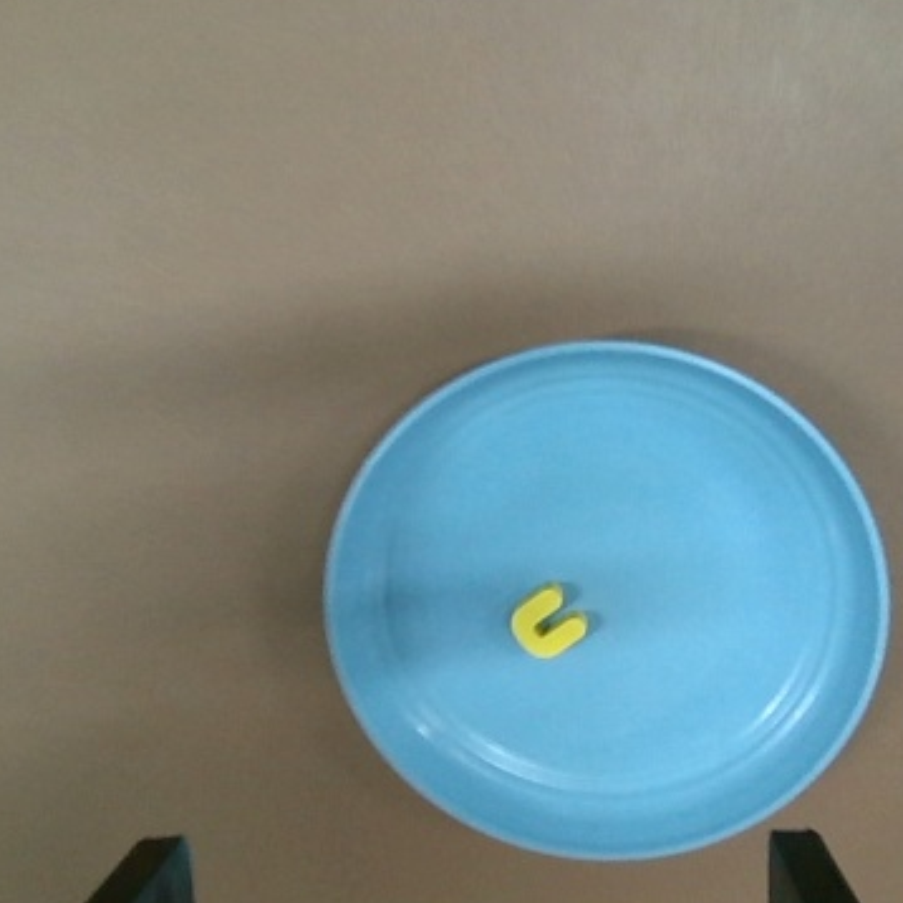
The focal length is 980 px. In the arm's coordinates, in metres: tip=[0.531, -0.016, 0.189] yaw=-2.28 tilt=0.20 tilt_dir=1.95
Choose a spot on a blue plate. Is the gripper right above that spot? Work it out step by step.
Blue plate: pixel (634, 475)
Going straight down, the gripper lands at: (562, 500)
Gap right in the image ≈ 0.026 m
Gap up in the image ≈ 0.010 m
Image right, in the arm's axes = (cos(yaw), sin(yaw)) = (cos(-2.28), sin(-2.28)) = (-0.651, -0.759)
Image up, in the arm's axes = (-sin(yaw), cos(yaw)) = (0.759, -0.651)
Move = gap right × image right + gap up × image up = 0.026 × (-0.651, -0.759) + 0.010 × (0.759, -0.651) = (-0.009, -0.026) m
Target = tip + move = (0.531, -0.016) + (-0.009, -0.026) = (0.522, -0.042) m
Distance to move = √((-0.009)² + (-0.026)²) = 0.028 m
Lined up (within 0.02 m)? 0.028 ≥ 0.02, so no
